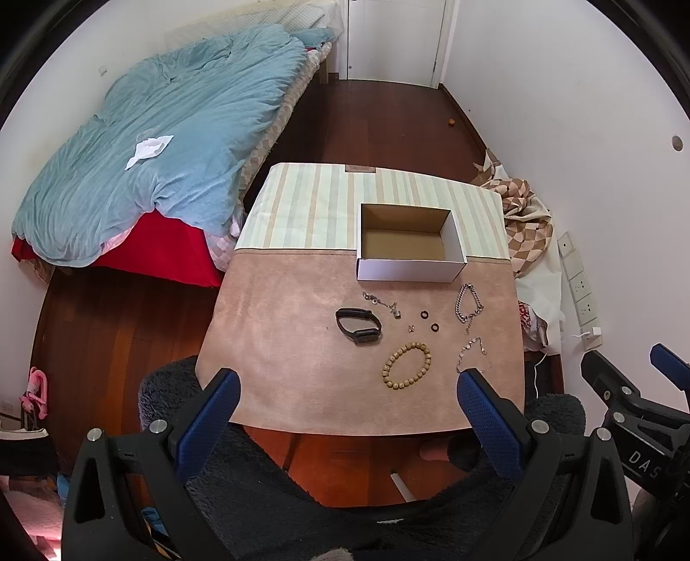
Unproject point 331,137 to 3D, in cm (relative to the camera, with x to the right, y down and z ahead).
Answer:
(-9.2, -92.3, 137.6)

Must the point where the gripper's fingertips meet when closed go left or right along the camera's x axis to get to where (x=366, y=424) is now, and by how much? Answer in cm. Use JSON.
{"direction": "right", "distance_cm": 2.9}

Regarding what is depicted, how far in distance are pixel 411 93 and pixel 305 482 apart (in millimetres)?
2638

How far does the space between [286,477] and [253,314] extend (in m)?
0.272

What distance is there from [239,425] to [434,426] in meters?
0.302

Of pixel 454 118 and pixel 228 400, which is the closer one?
pixel 228 400

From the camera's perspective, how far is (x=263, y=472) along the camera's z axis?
0.978ft

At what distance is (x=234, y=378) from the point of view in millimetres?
105

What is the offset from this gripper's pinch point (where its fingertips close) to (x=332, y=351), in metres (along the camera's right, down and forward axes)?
(-0.023, 0.056, 0.278)

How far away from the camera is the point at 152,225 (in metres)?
0.521

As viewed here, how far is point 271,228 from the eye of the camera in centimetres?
51.0

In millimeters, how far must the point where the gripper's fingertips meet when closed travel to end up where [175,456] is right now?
92

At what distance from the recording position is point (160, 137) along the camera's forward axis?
1.377 feet

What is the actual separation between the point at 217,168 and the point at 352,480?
2.973 feet

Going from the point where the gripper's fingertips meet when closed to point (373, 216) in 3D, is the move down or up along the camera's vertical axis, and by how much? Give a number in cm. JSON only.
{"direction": "up", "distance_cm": 17.7}

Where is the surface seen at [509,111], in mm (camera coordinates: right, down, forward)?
(868, -964, 958)

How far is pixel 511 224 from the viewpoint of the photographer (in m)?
0.869

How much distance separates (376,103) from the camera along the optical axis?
162.4 centimetres

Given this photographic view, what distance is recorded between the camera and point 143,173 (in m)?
0.391

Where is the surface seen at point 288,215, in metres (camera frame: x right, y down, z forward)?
(-0.122, -0.160, 0.524)

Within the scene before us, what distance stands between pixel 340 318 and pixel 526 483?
1.287 ft

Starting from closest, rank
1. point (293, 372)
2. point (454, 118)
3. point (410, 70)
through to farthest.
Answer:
1. point (293, 372)
2. point (454, 118)
3. point (410, 70)

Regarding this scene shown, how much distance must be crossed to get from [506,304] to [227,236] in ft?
2.056

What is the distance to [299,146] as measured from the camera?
4.374ft

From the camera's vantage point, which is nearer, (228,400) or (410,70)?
(228,400)

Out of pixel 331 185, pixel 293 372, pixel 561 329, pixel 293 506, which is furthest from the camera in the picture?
pixel 561 329
